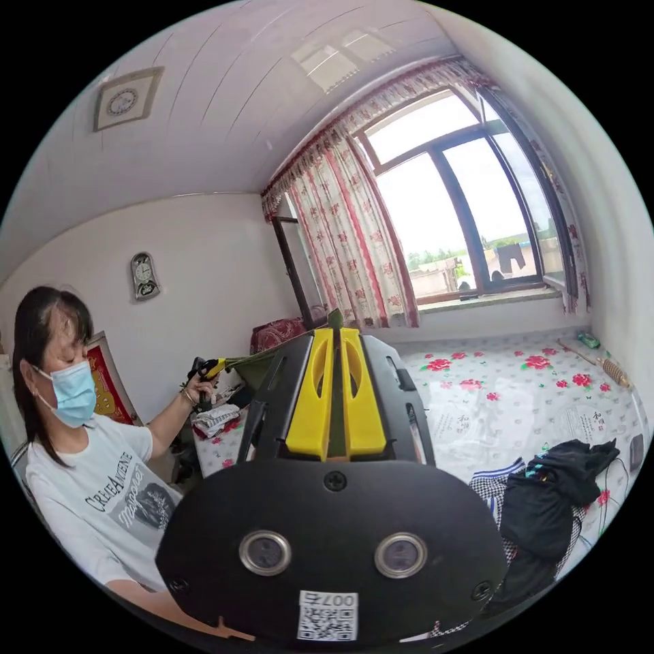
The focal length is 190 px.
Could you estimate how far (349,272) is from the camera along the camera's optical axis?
66.48 inches

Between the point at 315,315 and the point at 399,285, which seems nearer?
the point at 399,285

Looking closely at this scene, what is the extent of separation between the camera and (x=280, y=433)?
0.063 m

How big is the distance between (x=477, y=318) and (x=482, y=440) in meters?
0.944

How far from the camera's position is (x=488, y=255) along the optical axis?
109.0 cm

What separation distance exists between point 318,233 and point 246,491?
197.7 cm

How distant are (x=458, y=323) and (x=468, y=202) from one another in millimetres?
965

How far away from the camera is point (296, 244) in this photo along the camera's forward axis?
6.244 ft

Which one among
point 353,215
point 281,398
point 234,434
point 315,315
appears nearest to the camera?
point 281,398

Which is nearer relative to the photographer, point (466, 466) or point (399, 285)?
point (466, 466)

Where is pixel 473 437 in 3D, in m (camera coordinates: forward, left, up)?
(0.540, -0.556, -0.391)

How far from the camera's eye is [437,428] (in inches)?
26.66

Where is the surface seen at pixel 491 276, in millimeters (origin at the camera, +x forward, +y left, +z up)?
(1122, -1267, 440)

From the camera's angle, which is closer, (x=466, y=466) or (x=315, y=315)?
(x=466, y=466)

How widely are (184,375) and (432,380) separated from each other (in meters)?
2.106

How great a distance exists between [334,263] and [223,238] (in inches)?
50.95

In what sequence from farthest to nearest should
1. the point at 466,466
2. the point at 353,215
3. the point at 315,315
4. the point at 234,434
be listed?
1. the point at 315,315
2. the point at 353,215
3. the point at 234,434
4. the point at 466,466

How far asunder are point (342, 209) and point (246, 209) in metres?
1.306

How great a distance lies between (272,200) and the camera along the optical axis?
192.2 centimetres

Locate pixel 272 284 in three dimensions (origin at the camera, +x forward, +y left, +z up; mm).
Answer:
(2173, 657, 586)

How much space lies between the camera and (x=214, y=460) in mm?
835

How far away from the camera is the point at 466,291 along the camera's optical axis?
50.00 inches

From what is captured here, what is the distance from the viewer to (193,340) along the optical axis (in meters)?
1.650
